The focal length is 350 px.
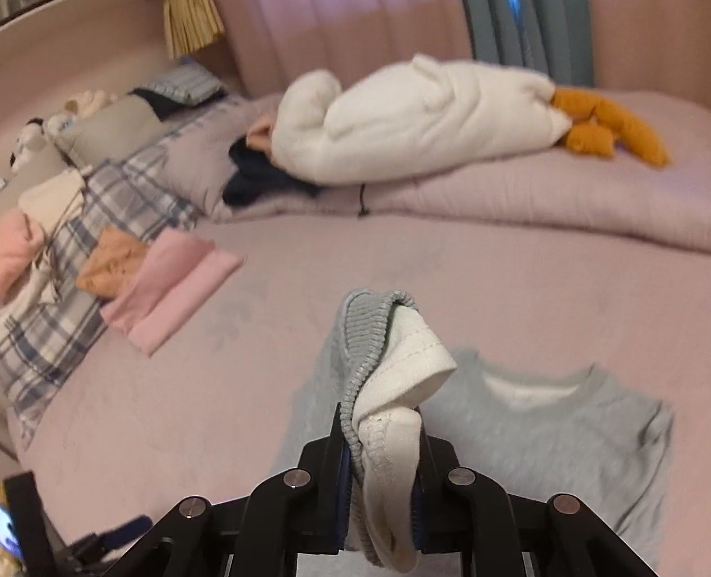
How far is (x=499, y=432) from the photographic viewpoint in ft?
0.917

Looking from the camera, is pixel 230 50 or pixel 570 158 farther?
pixel 230 50

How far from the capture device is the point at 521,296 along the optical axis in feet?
1.308

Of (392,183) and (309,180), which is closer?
(392,183)

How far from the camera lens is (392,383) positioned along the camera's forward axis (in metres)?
0.092

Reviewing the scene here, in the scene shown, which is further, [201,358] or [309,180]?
[309,180]

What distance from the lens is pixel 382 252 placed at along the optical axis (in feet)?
1.773

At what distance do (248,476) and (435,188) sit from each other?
1.645 feet

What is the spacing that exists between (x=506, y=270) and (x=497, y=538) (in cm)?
43.6

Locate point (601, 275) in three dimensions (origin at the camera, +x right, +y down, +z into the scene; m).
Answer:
(0.329, -0.025, 0.381)

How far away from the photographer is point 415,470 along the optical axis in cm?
7.8

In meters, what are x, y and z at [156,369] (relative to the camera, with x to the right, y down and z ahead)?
(-0.328, 0.123, 0.487)

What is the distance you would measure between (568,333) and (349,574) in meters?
0.336

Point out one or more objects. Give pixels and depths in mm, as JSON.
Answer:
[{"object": "rolled quilt", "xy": [575, 203], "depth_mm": 434}, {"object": "grey sweatshirt", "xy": [545, 427], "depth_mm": 267}, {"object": "white plush goose", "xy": [422, 113], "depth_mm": 482}, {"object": "pink bed sheet", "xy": [602, 321], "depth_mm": 331}]

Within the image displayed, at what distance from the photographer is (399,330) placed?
0.337 ft

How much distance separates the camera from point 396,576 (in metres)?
0.206

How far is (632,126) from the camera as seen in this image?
45.5 cm

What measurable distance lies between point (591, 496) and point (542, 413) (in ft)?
0.317
